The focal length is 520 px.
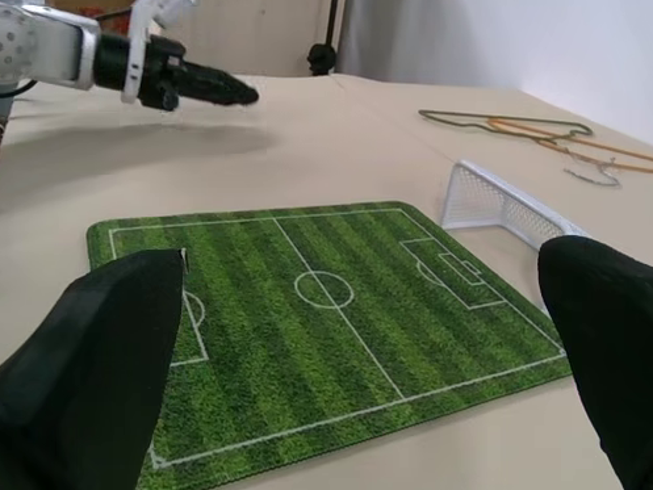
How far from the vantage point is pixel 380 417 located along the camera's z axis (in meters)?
0.22

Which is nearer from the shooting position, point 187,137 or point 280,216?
point 280,216

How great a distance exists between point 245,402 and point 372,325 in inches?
3.31

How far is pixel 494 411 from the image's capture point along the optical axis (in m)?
0.23

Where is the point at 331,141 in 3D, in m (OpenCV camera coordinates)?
(0.006, -0.107, 0.530)

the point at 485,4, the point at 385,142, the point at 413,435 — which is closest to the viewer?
the point at 413,435

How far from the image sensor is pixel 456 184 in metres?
0.37

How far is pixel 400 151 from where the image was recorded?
1.759ft

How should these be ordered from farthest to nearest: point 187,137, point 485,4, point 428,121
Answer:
1. point 485,4
2. point 428,121
3. point 187,137

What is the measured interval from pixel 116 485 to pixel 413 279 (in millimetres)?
258

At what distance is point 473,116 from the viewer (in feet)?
2.33

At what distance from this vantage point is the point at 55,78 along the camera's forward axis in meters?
0.43

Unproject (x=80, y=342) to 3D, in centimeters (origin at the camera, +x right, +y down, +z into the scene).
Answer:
(-3.0, 1.2, 6.5)

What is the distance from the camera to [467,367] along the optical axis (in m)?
0.25

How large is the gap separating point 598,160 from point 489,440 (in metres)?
0.51

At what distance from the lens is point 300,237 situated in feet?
1.12

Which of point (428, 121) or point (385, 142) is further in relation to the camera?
point (428, 121)

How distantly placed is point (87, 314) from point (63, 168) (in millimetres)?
363

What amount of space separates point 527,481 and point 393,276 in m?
0.14

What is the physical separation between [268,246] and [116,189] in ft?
0.41

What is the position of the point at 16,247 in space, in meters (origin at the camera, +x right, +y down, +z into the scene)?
(-0.172, 0.001, 0.291)

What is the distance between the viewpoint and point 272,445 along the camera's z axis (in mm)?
198

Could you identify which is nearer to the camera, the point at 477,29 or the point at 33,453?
the point at 33,453
